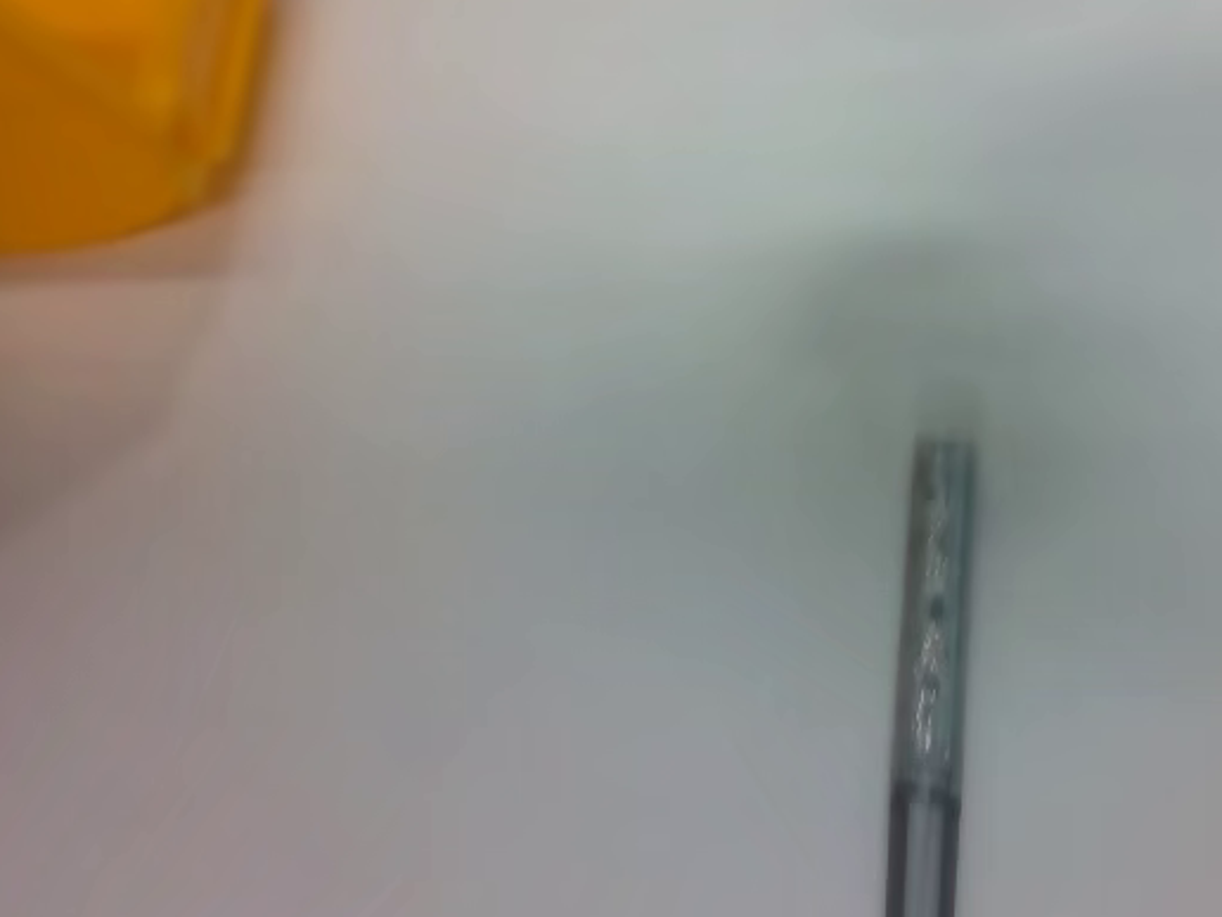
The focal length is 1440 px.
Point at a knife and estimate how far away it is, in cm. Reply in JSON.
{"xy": [934, 674], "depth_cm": 31.0}
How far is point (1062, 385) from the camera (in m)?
0.35
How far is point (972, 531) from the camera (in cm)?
32.9
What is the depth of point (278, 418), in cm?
36.3
